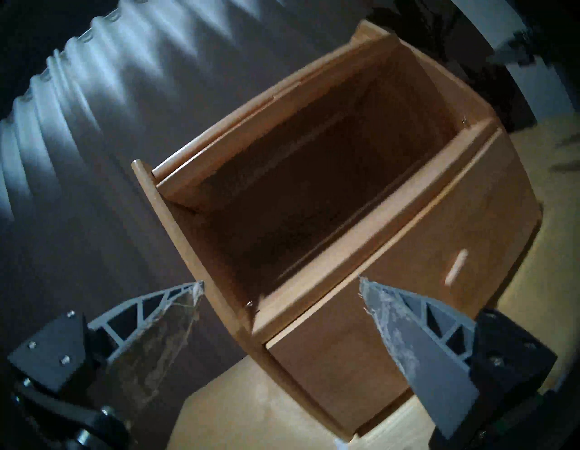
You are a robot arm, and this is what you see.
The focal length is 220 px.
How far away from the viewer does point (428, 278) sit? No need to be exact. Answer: 20 centimetres.
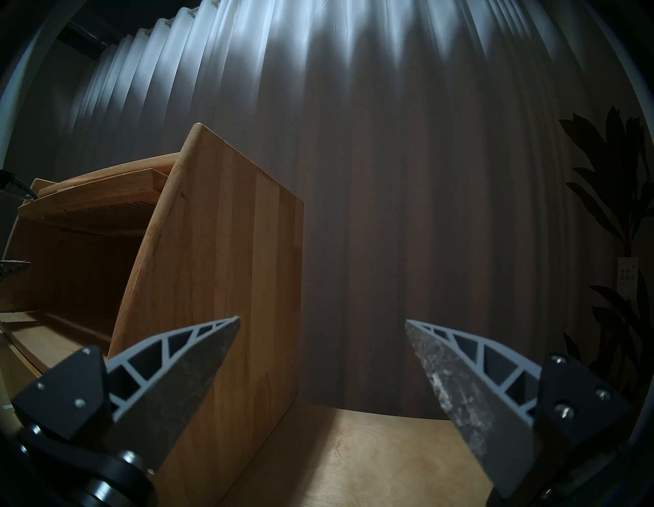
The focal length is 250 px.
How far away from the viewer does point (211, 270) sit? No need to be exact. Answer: 23 centimetres.
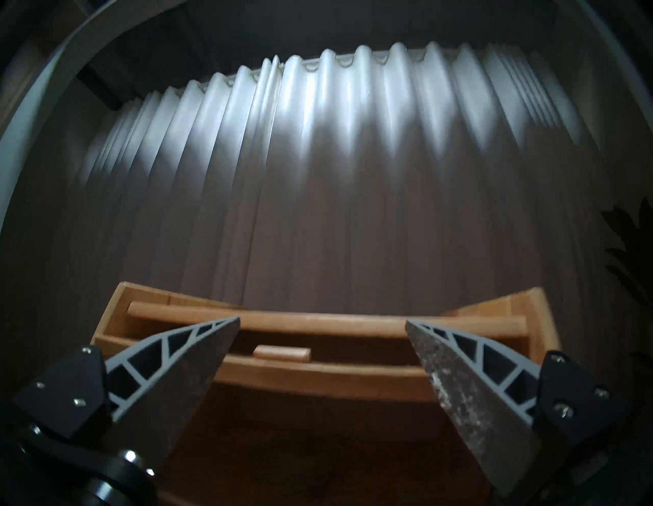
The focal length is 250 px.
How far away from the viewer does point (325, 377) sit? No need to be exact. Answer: 15 centimetres.
